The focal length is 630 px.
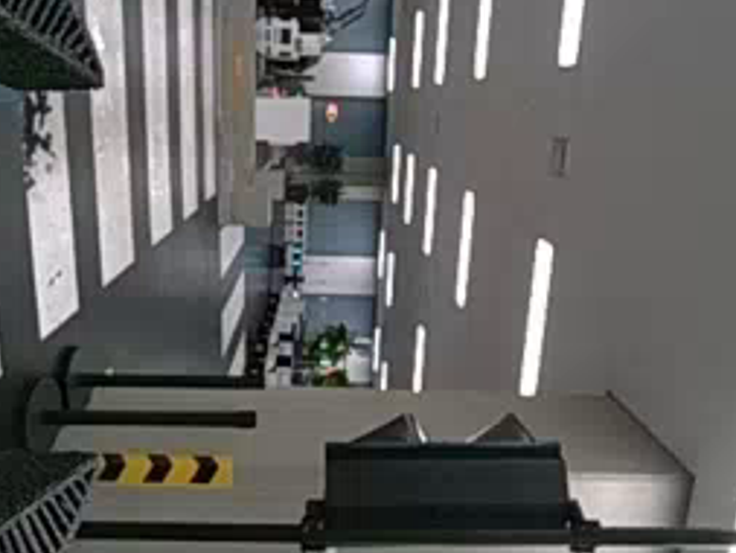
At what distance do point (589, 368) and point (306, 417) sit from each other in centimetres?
172.3

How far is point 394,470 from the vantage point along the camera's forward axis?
1.87 meters

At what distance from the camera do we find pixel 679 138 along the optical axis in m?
2.85

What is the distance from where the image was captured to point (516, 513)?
1.88 m

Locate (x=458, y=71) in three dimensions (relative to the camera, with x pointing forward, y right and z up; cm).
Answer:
(748.8, 105.8, 242.9)

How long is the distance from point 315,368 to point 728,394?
9.81 m

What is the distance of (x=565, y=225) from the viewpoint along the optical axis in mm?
4119

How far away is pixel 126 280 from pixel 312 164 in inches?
433.57

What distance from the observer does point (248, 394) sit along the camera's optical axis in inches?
129.92

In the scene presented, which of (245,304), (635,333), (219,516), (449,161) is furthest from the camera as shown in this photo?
(245,304)

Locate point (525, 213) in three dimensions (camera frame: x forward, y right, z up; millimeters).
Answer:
(4963, 1213, 487)

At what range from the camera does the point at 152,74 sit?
4.01m

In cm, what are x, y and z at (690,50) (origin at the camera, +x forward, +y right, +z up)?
(278.3, 140.0, 98.2)

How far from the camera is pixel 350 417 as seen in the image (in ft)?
9.97

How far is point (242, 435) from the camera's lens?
283.3cm

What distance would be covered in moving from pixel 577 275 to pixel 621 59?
4.126 feet

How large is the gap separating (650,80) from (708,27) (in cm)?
47.0

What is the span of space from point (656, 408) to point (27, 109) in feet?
9.80

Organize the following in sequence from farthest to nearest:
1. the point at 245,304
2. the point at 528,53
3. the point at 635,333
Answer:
the point at 245,304 → the point at 528,53 → the point at 635,333

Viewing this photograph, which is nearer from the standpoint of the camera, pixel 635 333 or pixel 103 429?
pixel 103 429

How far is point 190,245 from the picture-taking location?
5.30m

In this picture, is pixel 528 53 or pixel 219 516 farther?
pixel 528 53
